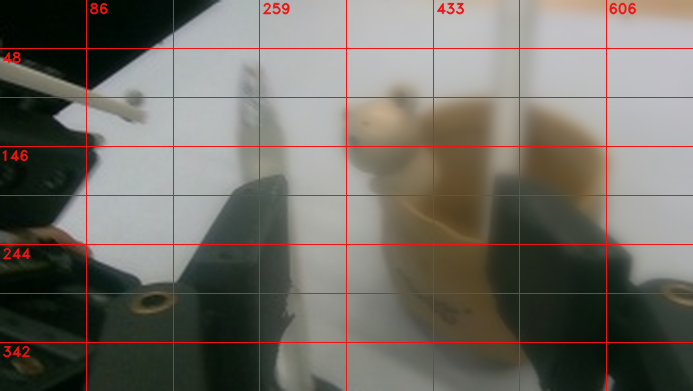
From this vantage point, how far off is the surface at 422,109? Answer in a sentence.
In this image, the depth of the surface at 422,109 is roughly 330 mm.
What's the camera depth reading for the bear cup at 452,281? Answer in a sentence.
From the lens, the bear cup at 452,281 is about 166 mm away.
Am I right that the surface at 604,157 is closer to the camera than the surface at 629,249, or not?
yes
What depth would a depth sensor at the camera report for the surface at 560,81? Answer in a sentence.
Seen from the camera, the surface at 560,81 lies at a depth of 315 mm.
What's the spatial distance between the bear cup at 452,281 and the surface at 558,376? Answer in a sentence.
The actual distance between the bear cup at 452,281 and the surface at 558,376 is close to 87 mm.
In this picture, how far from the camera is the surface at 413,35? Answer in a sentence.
The camera depth at the surface at 413,35 is 402 mm.
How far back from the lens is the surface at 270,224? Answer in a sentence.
The distance between the camera and the surface at 270,224 comes out to 87 mm.
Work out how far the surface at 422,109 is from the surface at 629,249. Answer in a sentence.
The distance of the surface at 422,109 from the surface at 629,249 is about 157 mm.
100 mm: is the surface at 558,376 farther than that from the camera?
no
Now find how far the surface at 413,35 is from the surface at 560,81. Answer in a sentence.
From the surface at 560,81 to the surface at 413,35 it is 131 mm.
